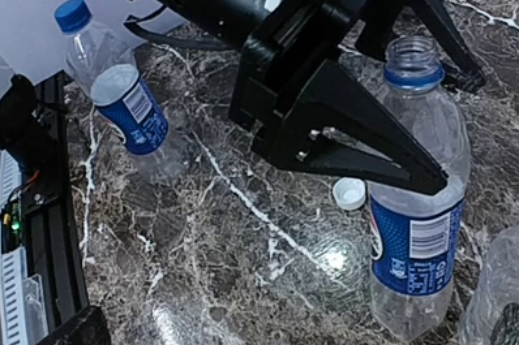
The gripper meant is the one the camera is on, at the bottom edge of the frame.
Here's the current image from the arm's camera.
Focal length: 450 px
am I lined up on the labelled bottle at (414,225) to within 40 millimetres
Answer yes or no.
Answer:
No
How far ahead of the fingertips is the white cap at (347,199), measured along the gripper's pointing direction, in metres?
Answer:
0.282 metres
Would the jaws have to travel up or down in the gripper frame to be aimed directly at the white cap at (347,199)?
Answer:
Down
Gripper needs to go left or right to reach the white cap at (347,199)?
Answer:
Right
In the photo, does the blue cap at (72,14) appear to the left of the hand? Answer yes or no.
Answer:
Yes
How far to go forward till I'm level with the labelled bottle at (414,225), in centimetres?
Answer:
11.8 centimetres
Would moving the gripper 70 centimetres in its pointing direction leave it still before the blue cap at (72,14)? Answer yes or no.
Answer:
No
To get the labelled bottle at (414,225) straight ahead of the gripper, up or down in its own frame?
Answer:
Down
